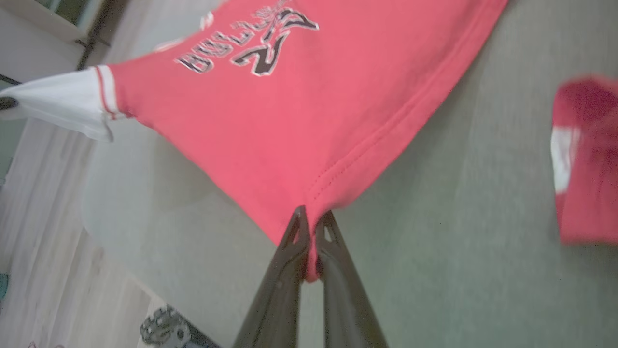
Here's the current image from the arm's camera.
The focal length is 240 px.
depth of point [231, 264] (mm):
273
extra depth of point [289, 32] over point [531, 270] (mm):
68
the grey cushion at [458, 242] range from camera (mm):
175
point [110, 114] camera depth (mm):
232
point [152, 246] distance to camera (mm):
358
